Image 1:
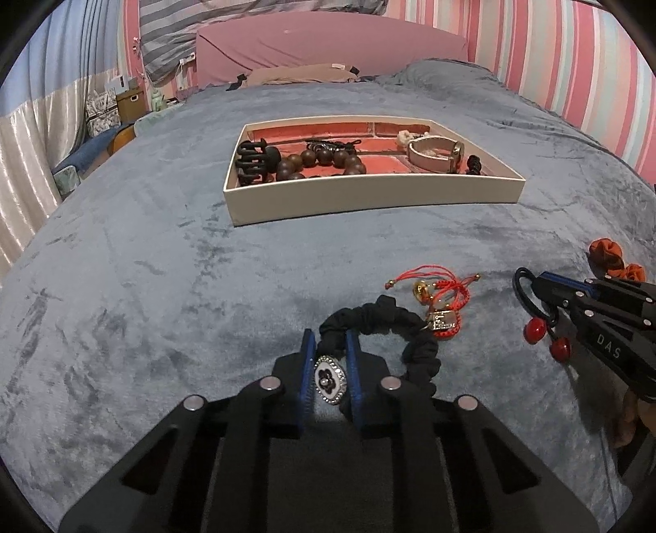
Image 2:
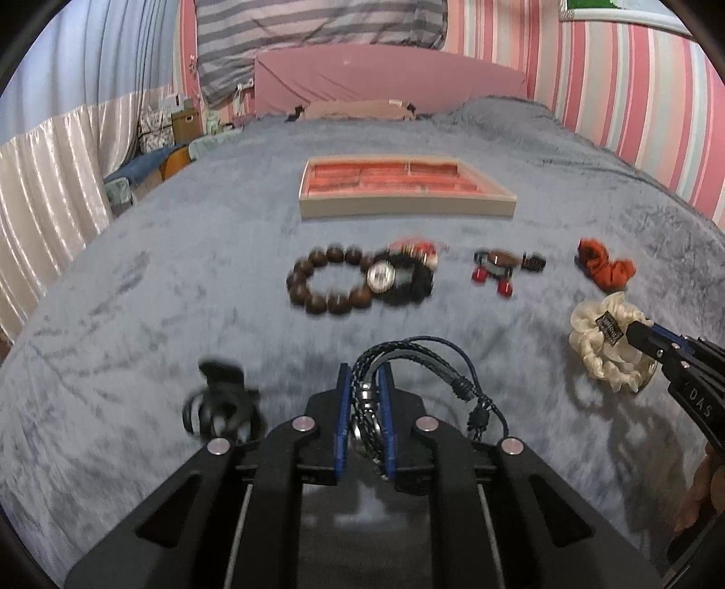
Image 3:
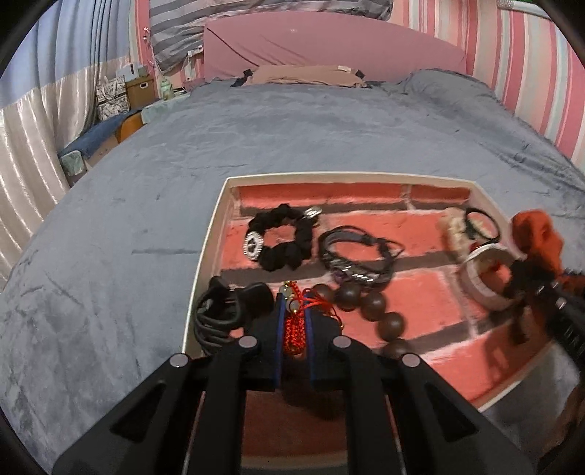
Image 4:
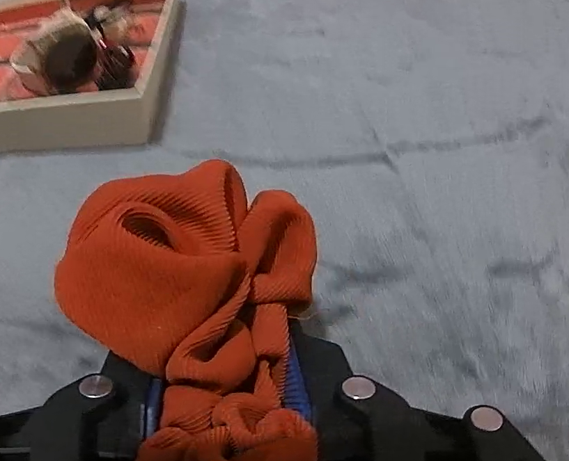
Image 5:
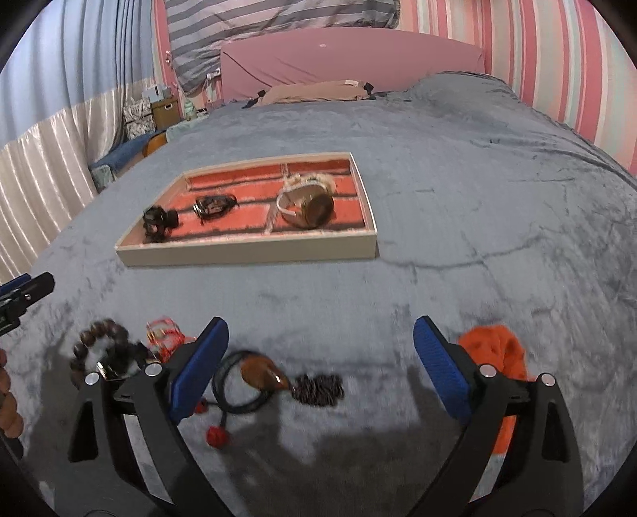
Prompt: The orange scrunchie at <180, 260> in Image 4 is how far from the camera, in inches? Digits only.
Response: 3.6

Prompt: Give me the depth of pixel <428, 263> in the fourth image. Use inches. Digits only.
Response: 7.2

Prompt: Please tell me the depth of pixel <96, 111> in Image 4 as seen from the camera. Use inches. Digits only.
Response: 7.8

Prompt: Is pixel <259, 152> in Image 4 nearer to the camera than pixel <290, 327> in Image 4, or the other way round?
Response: pixel <290, 327> in Image 4

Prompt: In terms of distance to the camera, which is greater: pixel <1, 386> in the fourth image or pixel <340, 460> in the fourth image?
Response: pixel <1, 386> in the fourth image

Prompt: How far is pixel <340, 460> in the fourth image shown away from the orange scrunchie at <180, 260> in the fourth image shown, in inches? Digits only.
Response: 2.1

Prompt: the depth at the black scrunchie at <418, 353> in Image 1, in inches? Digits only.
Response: 4.5

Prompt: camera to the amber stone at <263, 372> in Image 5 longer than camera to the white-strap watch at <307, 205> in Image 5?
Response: no

